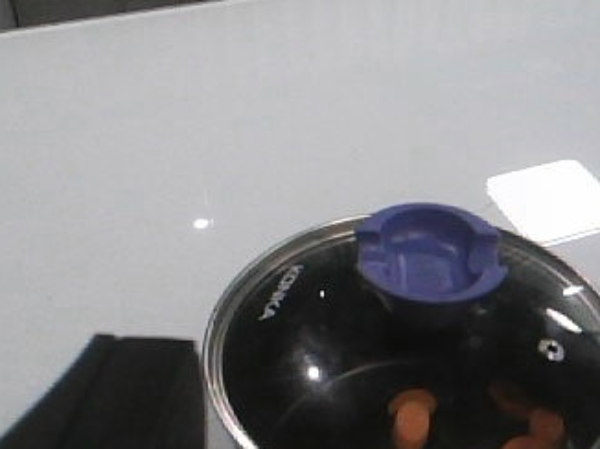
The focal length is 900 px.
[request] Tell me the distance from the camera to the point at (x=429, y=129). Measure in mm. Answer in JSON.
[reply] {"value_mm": 671}
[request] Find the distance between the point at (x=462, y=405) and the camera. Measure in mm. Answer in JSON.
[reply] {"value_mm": 406}
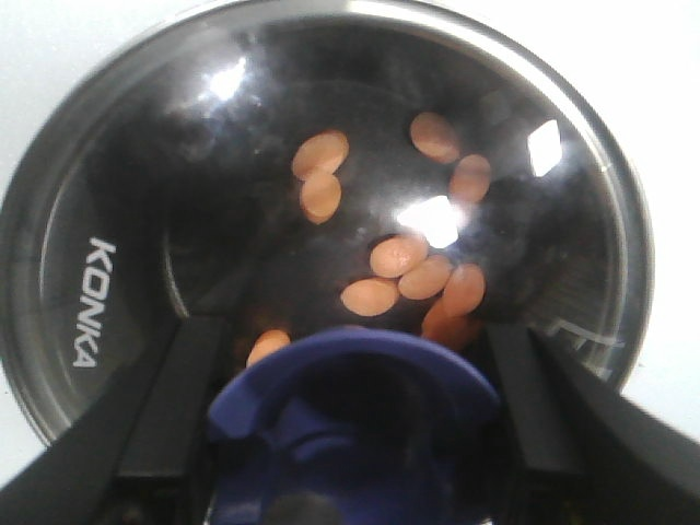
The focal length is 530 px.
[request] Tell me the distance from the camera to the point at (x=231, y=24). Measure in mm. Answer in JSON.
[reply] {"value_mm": 154}
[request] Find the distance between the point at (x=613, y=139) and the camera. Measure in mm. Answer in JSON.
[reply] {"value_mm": 177}
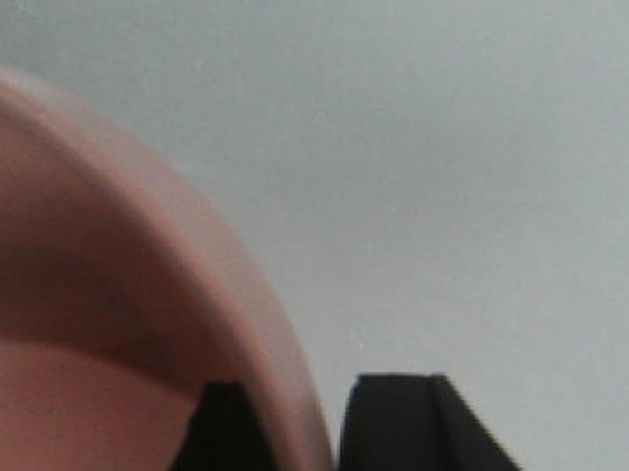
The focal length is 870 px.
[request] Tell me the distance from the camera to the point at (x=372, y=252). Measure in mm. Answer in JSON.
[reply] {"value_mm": 224}
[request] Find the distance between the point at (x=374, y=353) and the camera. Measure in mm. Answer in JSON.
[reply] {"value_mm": 223}
